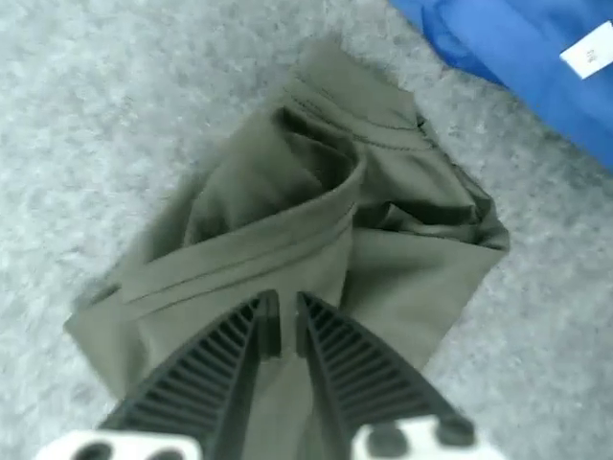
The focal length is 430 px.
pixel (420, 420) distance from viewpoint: 8.2 centimeters
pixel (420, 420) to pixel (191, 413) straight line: 4.4 centimeters
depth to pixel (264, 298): 12.7 centimeters
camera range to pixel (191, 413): 8.7 centimeters
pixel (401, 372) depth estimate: 9.6 centimeters
